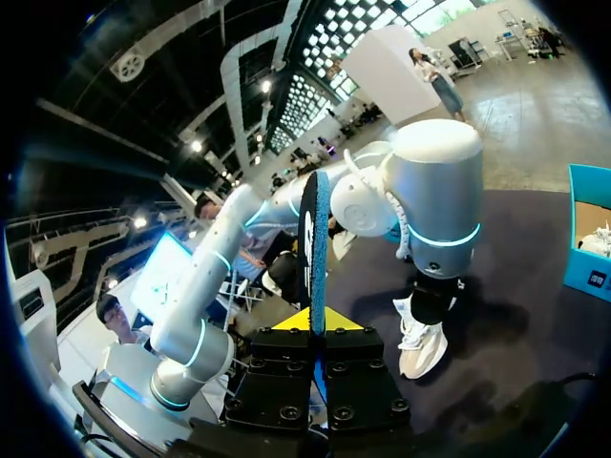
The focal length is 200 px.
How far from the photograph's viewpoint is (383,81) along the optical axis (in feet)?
13.72

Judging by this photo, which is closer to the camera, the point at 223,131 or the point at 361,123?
the point at 223,131

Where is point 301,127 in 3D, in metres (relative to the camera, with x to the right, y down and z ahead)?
(-0.696, -4.218, 7.085)

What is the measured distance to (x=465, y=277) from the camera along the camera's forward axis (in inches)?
18.62

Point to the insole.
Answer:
[314, 239]

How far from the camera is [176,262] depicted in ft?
5.37

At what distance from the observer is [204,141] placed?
219.78 inches

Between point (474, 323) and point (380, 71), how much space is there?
236.54 inches

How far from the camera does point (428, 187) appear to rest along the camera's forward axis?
162 millimetres

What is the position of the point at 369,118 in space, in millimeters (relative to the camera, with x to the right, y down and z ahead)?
(1896, -4311, 6417)

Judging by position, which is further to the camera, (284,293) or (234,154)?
(234,154)

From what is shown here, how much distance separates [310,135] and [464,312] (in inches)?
302.63

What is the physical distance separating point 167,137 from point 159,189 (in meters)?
1.96

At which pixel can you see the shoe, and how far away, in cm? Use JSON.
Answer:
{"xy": [420, 342], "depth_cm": 34.1}

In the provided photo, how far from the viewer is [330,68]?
5.06 meters

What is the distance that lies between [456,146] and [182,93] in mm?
5804

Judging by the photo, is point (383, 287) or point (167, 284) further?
point (167, 284)

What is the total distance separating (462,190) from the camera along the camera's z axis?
14.4 centimetres

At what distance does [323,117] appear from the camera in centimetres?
675.8
